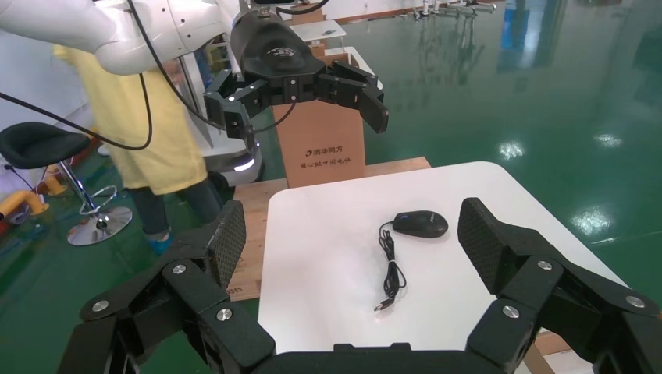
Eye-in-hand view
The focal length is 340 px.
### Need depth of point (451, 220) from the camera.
approximately 0.590 metres

